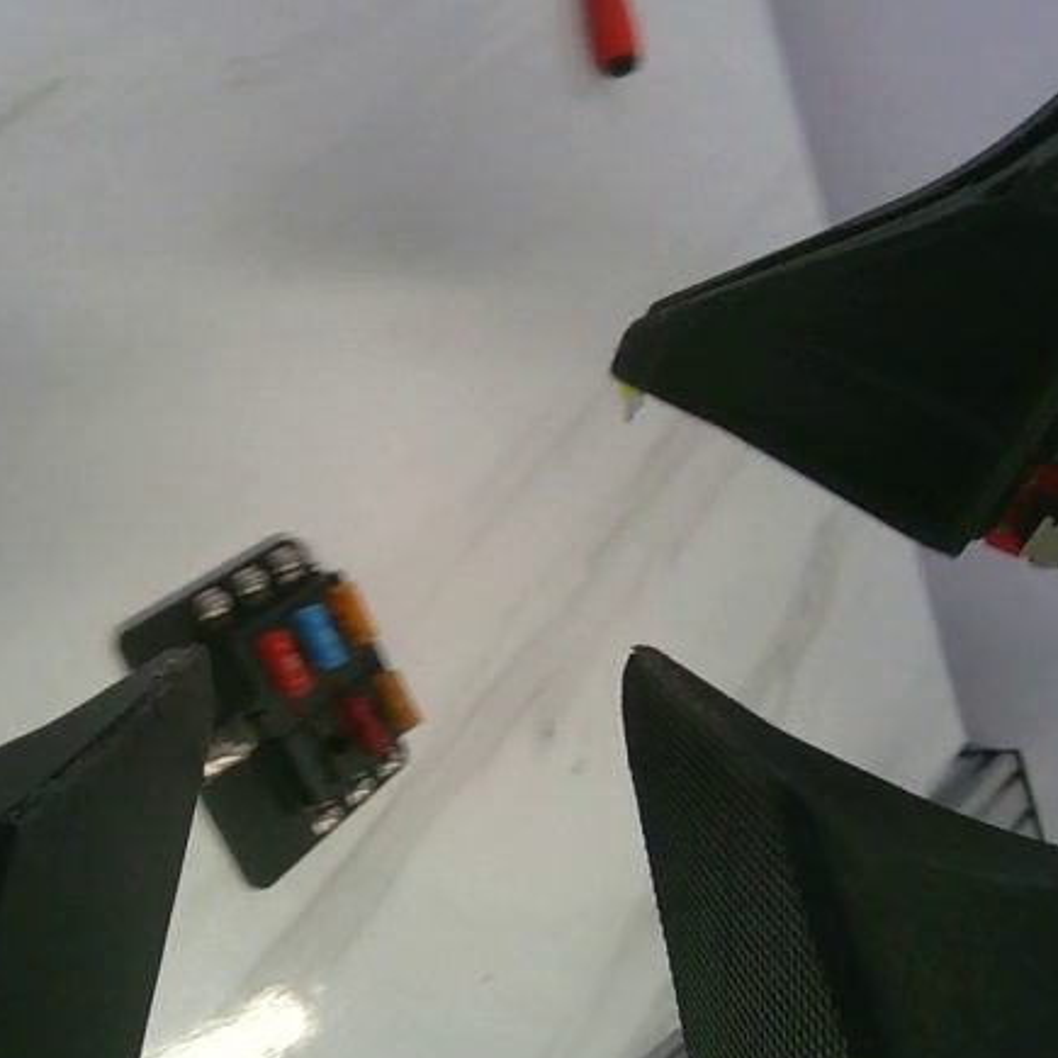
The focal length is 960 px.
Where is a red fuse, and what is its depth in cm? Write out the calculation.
Location: (278, 650)
Opposite edges: (269, 633), (299, 697)
Span in pixels = √((299 - 269)² + (697 - 633)²) = 71 px
Physical span ≈ 2.0 cm
Distance = focal length · physical span / span in pixels = 960 · 2.0 / 71 = 27.0 cm
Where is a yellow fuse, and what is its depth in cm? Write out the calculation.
Location: (349, 609)
Opposite edges: (336, 583), (366, 644)
Span in pixels = √((366 - 336)² + (644 - 583)²) = 68 px
Physical span ≈ 2.1 cm
Distance = focal length · physical span / span in pixels = 960 · 2.1 / 68 = 29.6 cm
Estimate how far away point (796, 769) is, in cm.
9.3
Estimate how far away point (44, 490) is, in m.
0.262
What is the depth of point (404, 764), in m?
0.321
